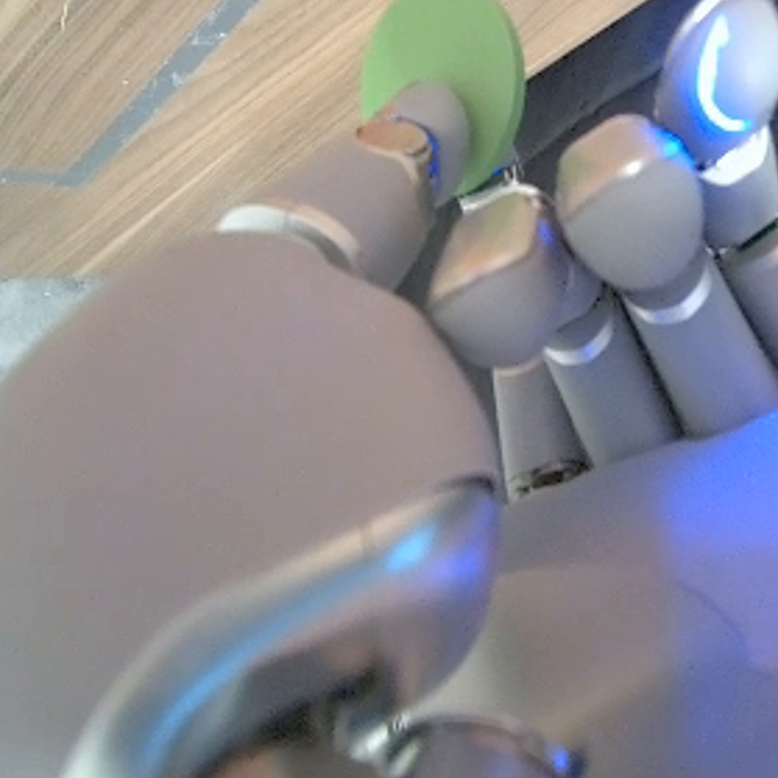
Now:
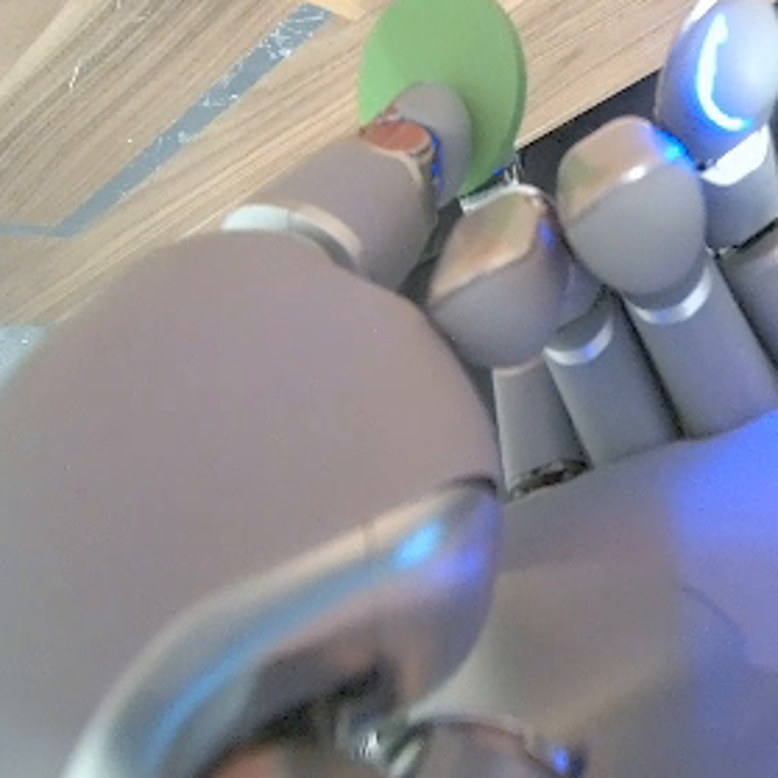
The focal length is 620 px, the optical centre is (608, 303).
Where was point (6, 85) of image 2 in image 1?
[0, 24]
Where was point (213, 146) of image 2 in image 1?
[206, 87]
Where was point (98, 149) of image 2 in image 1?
[96, 91]
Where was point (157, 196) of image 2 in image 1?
[157, 141]
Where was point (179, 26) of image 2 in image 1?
out of view
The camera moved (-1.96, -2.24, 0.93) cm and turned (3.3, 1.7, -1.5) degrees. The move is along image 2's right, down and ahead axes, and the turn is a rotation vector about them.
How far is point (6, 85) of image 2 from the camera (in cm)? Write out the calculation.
Match in image 1: (0, 24)
Lens distortion: small, but non-square pixels can throw off triangulation
Estimated depth ≈ 30.1 cm
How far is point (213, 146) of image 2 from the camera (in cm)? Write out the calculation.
Match in image 1: (206, 87)
Lens distortion: small, but non-square pixels can throw off triangulation
Estimated depth ≈ 40.1 cm
